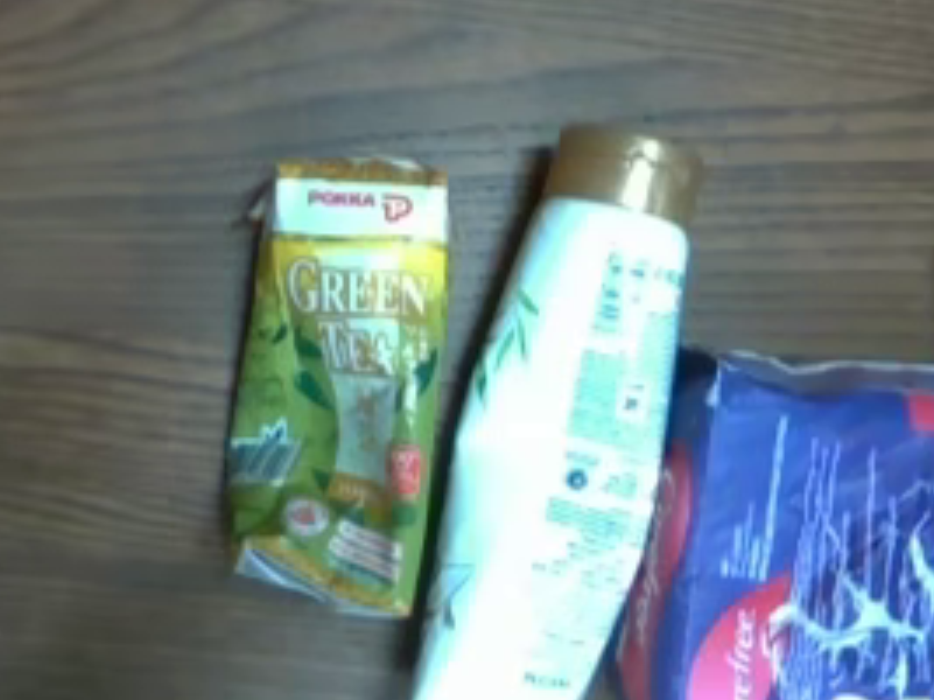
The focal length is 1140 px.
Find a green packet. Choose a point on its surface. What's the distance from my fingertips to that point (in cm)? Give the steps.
Where the fingertips would meet: at (328, 689), depth ≈ 9.5 cm
Green packet: at (330, 439), depth ≈ 34.6 cm
Forward = object depth - fingertip depth = 34.6 - 9.5 = 25.1 cm
Right of the fingertips ≈ -0.2 cm
Down from the fingertips ≈ 1.2 cm
Straight-line distance = √(forward² + right² + down²) = √(25.1² + (-0.2)² + 1.2²) = 25.1 cm
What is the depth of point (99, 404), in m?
0.377
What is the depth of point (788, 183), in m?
0.405
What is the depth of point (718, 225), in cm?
40.1
